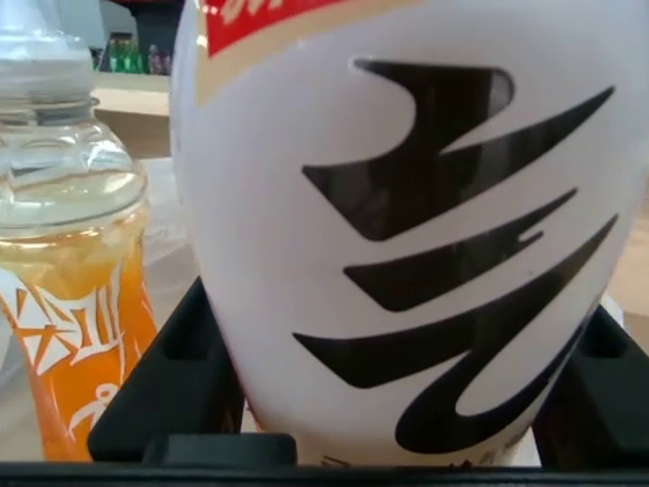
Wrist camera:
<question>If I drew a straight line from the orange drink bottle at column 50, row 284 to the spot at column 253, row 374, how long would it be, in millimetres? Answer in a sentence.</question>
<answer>Taking depth into account, the orange drink bottle at column 50, row 284 and the spot at column 253, row 374 are 130 mm apart.</answer>
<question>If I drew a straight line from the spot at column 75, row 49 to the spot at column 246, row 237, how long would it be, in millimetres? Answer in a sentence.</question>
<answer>Taking depth into account, the spot at column 75, row 49 and the spot at column 246, row 237 are 145 mm apart.</answer>
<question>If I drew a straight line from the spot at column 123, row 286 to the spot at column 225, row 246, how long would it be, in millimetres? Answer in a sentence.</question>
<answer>Taking depth into account, the spot at column 123, row 286 and the spot at column 225, row 246 are 149 mm apart.</answer>
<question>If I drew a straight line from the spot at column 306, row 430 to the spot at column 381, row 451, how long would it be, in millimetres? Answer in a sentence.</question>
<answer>Taking depth into account, the spot at column 306, row 430 and the spot at column 381, row 451 are 13 mm apart.</answer>
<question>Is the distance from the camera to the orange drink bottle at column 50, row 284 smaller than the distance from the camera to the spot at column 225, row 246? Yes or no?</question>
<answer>no</answer>
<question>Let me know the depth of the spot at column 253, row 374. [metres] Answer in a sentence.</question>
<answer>The depth of the spot at column 253, row 374 is 0.077 m.</answer>
